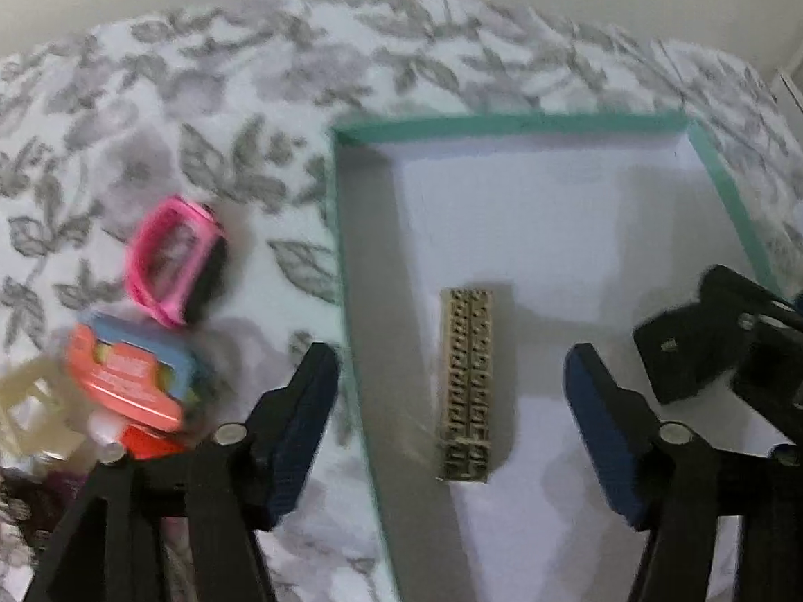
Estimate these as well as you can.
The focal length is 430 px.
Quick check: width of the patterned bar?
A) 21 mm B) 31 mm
A
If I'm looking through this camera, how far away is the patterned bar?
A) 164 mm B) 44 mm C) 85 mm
A
